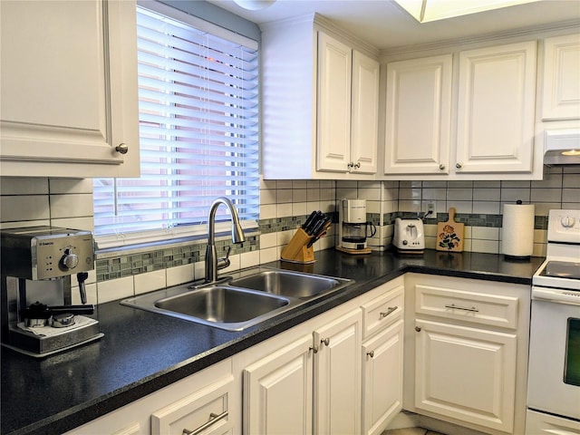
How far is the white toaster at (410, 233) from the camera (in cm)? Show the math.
Endpoints: (408, 217), (408, 253)
Physical size: about 21.4 cm
Apparent size = 253 - 217 = 36 px
Focal length: about 460 px
Depth = focal length * physical size / apparent size = 460 * 21.4 / 36 = 273.4 cm
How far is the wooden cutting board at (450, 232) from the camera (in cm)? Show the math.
Endpoints: (452, 207), (450, 252)
Physical size: about 27.8 cm
Apparent size = sqrt((452 - 450)^2 + (252 - 207)^2) = 45 px
Depth = focal length * physical size / apparent size = 460 * 27.8 / 45 = 284.2 cm
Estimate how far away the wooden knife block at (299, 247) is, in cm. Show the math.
Endpoints: (299, 227), (299, 263)
Physical size: about 19.2 cm
Apparent size = 263 - 227 = 36 px
Depth = focal length * physical size / apparent size = 460 * 19.2 / 36 = 245.3 cm
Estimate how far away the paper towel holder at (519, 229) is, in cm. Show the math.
Endpoints: (519, 200), (516, 258)
Physical size: about 32.6 cm
Apparent size = sqrt((519 - 516)^2 + (258 - 200)^2) = 58 px
Depth = focal length * physical size / apparent size = 460 * 32.6 / 58 = 258.6 cm
